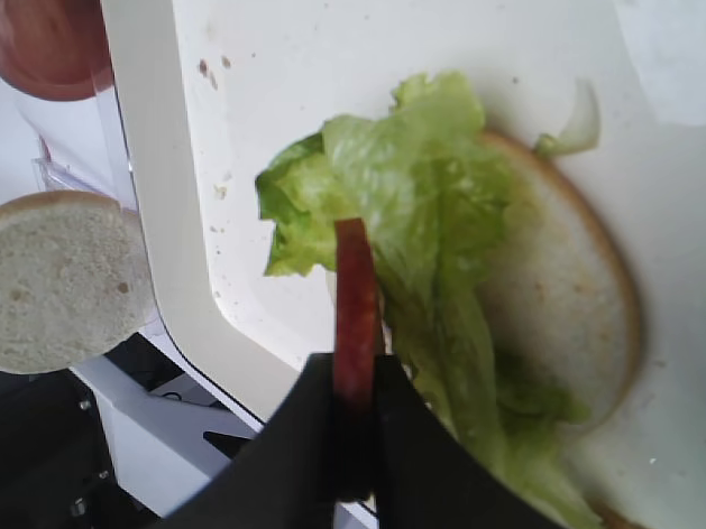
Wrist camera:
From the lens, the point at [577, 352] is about 13 cm away.
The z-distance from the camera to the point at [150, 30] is 21 cm.
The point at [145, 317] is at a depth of 30 cm.
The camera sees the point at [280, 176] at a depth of 14 cm.
